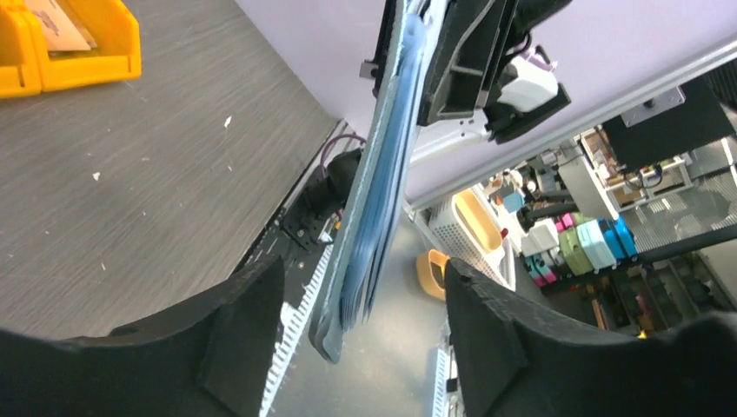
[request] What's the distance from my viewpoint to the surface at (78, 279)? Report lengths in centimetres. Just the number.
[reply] 36.3
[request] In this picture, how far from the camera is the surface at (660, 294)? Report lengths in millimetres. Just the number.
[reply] 4726
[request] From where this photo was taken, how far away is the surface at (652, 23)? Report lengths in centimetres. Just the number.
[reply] 66.2
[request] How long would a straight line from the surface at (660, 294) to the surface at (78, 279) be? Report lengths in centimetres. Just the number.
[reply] 601.0
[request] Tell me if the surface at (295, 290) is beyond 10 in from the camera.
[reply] yep
